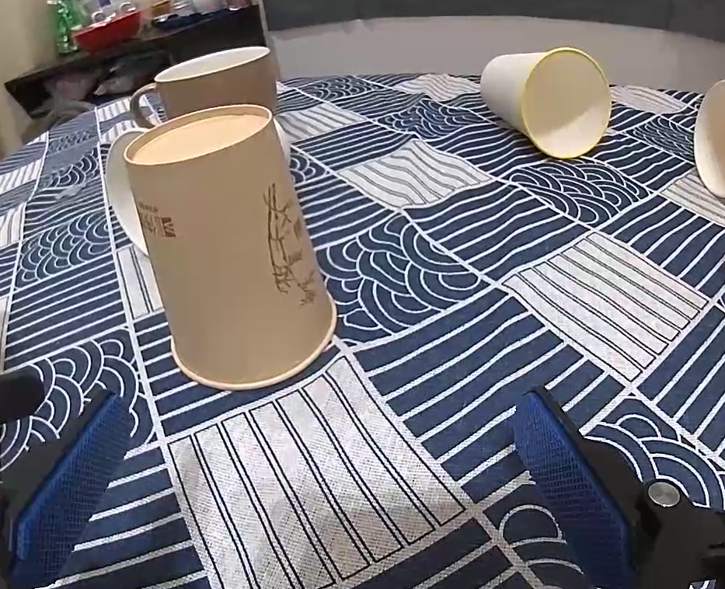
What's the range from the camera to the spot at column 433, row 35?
906 millimetres
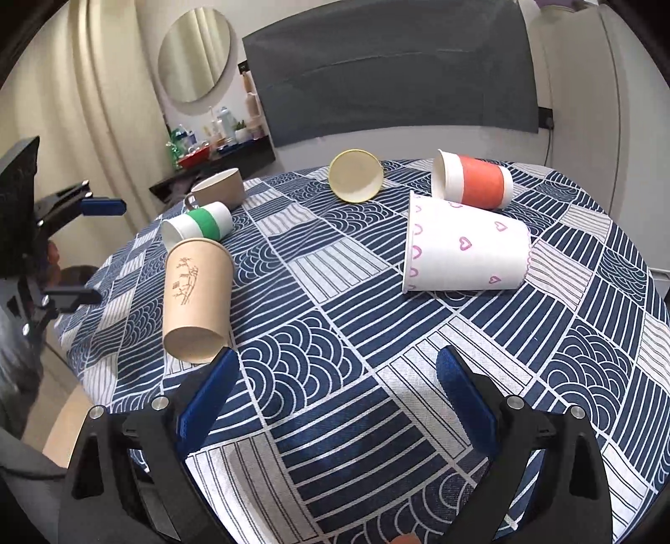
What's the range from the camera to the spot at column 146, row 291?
294 millimetres
